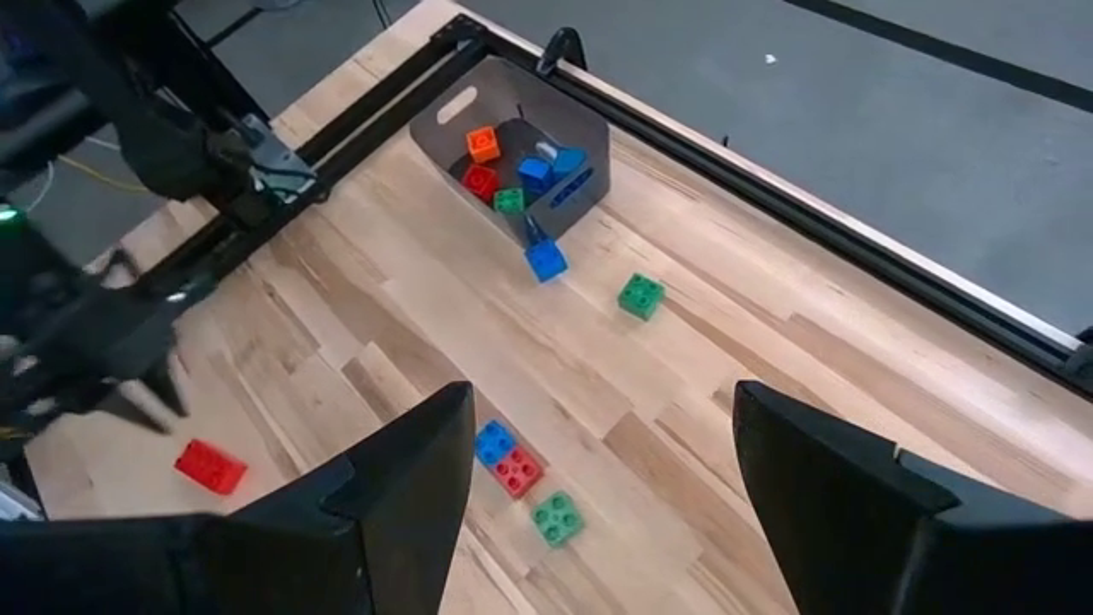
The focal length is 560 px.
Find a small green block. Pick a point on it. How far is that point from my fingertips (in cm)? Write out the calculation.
Where the fingertips would meet: pixel (610, 403), depth ≈ 10.9 cm
Small green block: pixel (555, 515), depth ≈ 44.6 cm
Forward = object depth - fingertip depth = 44.6 - 10.9 = 33.7 cm
Right of the fingertips ≈ -1.1 cm
Down from the fingertips ≈ 14.7 cm
Straight-line distance = sqrt(forward^2 + right^2 + down^2) = sqrt(33.7^2 + (-1.1)^2 + 14.7^2) = 36.8 cm
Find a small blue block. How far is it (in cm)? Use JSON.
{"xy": [496, 443], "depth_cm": 48.3}
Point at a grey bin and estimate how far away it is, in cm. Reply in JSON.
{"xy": [540, 122], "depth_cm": 64.9}
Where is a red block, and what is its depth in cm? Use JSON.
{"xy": [207, 463], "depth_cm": 53.8}
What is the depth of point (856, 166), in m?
1.525
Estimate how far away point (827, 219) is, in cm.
51.9
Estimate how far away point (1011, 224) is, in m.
1.364
